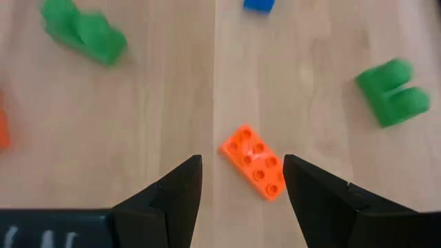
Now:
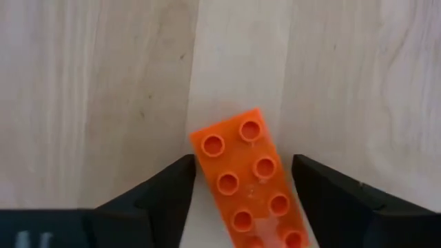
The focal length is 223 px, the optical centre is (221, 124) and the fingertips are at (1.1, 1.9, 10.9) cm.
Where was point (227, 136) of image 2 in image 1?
[238, 141]
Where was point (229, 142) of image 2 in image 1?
[239, 143]
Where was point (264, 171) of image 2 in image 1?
[258, 149]
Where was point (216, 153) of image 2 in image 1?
[235, 149]
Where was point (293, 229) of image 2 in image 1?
[274, 183]
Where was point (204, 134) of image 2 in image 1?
[227, 143]
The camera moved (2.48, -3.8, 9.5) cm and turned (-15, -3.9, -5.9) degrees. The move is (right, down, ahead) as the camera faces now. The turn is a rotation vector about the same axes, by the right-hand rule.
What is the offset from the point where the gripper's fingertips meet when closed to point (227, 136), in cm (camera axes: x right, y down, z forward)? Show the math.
In image 1: (238, 141)
Lens distortion: small
Without the rotation = (238, 141) rotated by (15, 3.9, 5.9) degrees = (255, 85)
Disparity in y = 85 - 136 = -51 px
Pixels from centre = 85 - 124 = -39 px
Depth = (focal length * move down - pixels from centre * move ahead) / disparity = (223 * (-3.8) - (-39) * 9.5) / (-51) = (-847.4 - (-370.5)) / (-51) = -476.9 / (-51) = 9.4 cm
Right of the camera = (x - centre x) * depth / focal length = (227 - 221) * 9.4 / 223 = 0.3 cm
Down from the camera = (y - centre y) * depth / focal length = (136 - 124) * 9.4 / 223 = 0.5 cm
Offset = (right, down, depth) - fingertips = (0.3, 0.5, 9.4) - (1.1, 1.9, 10.9) = (-0.8, -1.4, -1.5) cm
Would the fingertips close on that exact spot? no
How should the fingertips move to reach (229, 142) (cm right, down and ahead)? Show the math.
In image 1: (239, 143)
Lens distortion: small
Without the rotation = (239, 143) rotated by (15, 3.9, 5.9) degrees = (256, 87)
Disparity in y = 87 - 142 = -55 px
Pixels from centre = 87 - 124 = -37 px
Depth = (focal length * move down - pixels from centre * move ahead) / disparity = (223 * (-3.8) - (-37) * 9.5) / (-55) = (-847.4 - (-351.5)) / (-55) = -495.9 / (-55) = 9.0 cm
Right of the camera = (x - centre x) * depth / focal length = (229 - 221) * 9.0 / 223 = 0.3 cm
Down from the camera = (y - centre y) * depth / focal length = (142 - 124) * 9.0 / 223 = 0.7 cm
Offset = (right, down, depth) - fingertips = (0.3, 0.7, 9.0) - (1.1, 1.9, 10.9) = (-0.8, -1.2, -1.9) cm
Would the fingertips close on that exact spot? maybe
